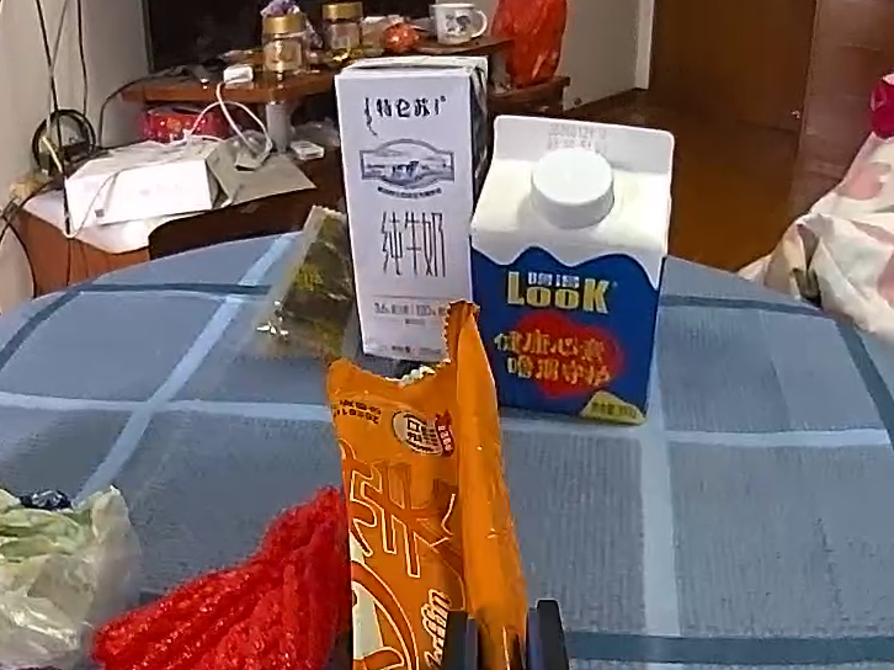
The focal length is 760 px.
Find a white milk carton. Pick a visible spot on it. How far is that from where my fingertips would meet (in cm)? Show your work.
Where the fingertips would meet: pixel (496, 651), depth ≈ 12.9 cm
White milk carton: pixel (571, 223), depth ≈ 26.1 cm
Forward = object depth − fingertip depth = 26.1 − 12.9 = 13.2 cm
Right of the fingertips ≈ 2.8 cm
Down from the fingertips ≈ -11.3 cm
Distance = √(forward² + right² + down²) = √(13.2² + 2.8² + (-11.3)²) = 17.6 cm
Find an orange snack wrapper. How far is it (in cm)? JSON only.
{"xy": [435, 546], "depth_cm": 14.0}
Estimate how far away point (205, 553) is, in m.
0.241
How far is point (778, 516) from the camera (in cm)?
25.1
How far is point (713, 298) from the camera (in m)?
0.377
